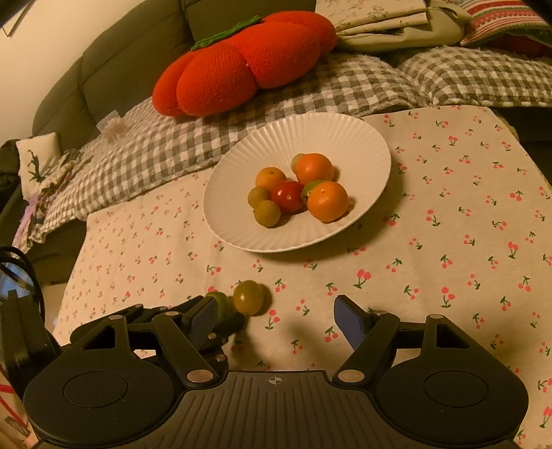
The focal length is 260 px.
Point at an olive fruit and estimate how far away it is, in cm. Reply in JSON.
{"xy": [248, 297], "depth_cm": 22.4}
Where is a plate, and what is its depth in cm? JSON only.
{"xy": [331, 138], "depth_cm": 29.3}
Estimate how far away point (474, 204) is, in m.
0.20
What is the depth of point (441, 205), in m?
0.22
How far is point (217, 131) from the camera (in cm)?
37.9
